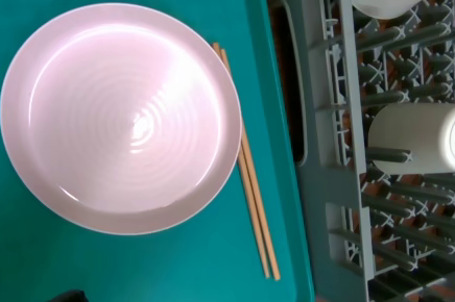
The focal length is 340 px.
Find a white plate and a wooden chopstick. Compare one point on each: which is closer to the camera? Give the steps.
White plate: pixel (120, 105), depth ≈ 28.6 cm
Wooden chopstick: pixel (247, 171), depth ≈ 33.7 cm
Depths: 28.6 < 33.7
Answer: white plate
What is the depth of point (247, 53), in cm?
32.3
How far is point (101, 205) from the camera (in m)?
0.291
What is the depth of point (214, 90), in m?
0.308
